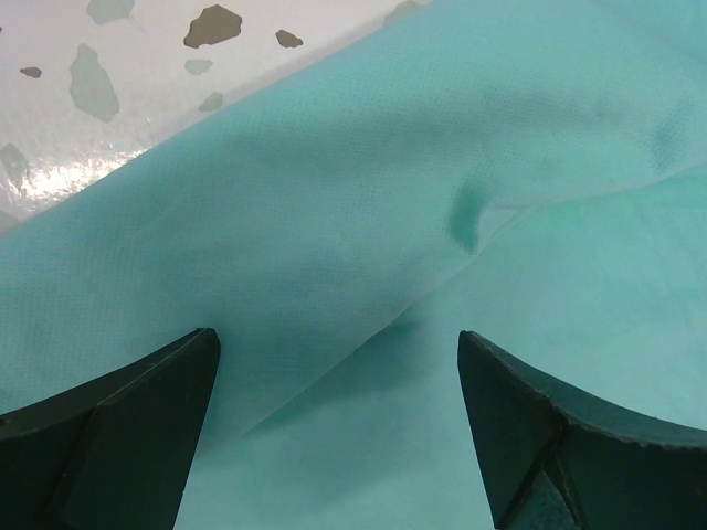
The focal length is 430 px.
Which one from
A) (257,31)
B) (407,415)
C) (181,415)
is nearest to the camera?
(181,415)

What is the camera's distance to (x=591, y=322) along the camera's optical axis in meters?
0.193

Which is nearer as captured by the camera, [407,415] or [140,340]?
[140,340]

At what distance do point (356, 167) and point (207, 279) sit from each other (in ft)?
0.206

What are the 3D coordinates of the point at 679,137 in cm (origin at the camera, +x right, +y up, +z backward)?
(11.5, 4.7, -15.3)

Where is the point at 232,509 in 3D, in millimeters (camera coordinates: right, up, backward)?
(-51, -96, -171)

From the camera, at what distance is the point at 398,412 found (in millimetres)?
179

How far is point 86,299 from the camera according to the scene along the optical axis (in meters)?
0.137

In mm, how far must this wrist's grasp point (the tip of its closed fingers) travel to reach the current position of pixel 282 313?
21

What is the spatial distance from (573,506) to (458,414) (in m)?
0.118

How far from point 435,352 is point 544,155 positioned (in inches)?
3.40

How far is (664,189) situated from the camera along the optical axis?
188 mm

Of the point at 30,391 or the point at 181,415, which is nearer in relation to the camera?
the point at 181,415

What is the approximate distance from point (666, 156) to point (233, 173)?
15.4 cm

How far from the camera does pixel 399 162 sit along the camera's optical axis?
15.0 centimetres

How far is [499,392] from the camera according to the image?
0.346ft

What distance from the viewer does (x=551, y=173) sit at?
0.514 ft

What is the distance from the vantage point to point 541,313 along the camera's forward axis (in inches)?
7.31

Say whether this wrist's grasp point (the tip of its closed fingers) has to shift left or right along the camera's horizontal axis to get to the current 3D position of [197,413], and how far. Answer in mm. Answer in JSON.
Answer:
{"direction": "left", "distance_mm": 40}

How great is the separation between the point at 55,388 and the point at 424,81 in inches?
6.31

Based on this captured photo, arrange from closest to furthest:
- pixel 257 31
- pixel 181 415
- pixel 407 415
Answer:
pixel 181 415, pixel 257 31, pixel 407 415

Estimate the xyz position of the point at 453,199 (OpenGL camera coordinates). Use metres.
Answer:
(0.034, 0.025, -0.158)

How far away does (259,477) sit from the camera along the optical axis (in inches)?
6.71

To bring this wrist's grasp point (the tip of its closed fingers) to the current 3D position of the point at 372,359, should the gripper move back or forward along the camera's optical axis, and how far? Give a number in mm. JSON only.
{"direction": "forward", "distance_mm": 23}

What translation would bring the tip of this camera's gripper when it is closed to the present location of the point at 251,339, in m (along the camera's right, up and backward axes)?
(-0.030, 0.000, -0.003)

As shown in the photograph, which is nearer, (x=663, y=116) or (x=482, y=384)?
(x=482, y=384)

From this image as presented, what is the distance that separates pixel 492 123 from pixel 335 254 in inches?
2.79
